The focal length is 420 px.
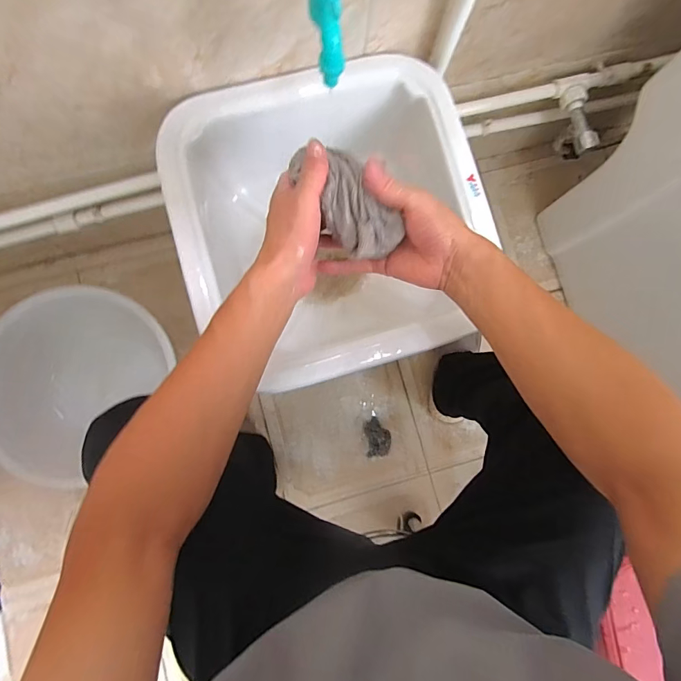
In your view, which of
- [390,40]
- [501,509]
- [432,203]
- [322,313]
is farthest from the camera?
[322,313]

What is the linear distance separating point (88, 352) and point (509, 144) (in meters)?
1.030

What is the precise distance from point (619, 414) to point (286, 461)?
66.7cm

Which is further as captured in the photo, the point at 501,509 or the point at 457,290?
the point at 501,509

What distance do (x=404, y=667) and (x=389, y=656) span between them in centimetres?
1.2

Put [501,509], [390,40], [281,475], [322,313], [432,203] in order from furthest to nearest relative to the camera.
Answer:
[281,475] → [322,313] → [390,40] → [501,509] → [432,203]

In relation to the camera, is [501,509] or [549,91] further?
[549,91]

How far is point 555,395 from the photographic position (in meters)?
0.345

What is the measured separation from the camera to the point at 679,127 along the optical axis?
1.833 ft

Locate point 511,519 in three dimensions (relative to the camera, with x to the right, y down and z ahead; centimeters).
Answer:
(18.1, 18.9, 44.1)

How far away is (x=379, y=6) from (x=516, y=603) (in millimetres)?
672

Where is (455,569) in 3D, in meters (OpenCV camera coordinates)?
(0.127, 0.252, 0.460)

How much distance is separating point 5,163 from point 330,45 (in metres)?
0.503

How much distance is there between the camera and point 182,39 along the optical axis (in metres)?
0.459

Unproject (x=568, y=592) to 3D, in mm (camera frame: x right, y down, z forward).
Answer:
(225, 248, 413)

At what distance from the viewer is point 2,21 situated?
0.392m

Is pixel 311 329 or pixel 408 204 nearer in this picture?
pixel 408 204

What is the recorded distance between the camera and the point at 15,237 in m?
0.692

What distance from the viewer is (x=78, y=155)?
1.923 feet

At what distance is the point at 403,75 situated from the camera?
557 mm

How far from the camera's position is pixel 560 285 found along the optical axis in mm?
921

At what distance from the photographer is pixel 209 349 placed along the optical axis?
0.336 m

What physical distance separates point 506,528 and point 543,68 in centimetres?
70.1
